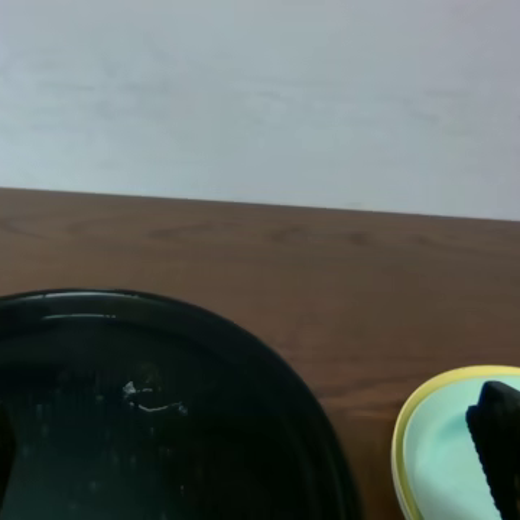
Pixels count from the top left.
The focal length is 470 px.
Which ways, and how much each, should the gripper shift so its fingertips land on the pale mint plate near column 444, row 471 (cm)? 12.5 cm to the right; 15.7 cm down; 12.6 cm forward
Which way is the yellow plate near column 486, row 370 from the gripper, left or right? right
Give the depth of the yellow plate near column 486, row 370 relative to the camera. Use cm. around 31.5 cm
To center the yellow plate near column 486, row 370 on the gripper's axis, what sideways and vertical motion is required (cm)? 17.2 cm to the right; 12.9 cm down
